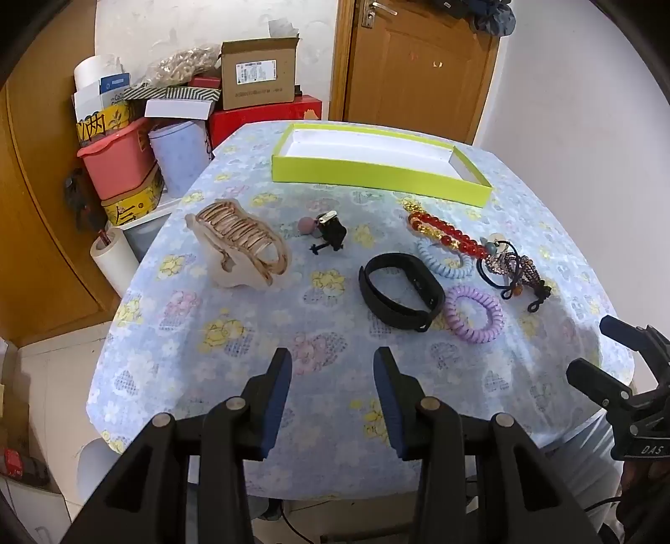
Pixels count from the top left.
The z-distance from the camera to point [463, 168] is 334 mm.
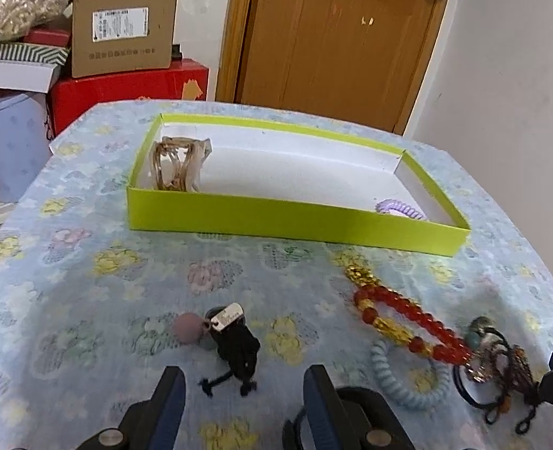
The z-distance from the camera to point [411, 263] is 253 mm.
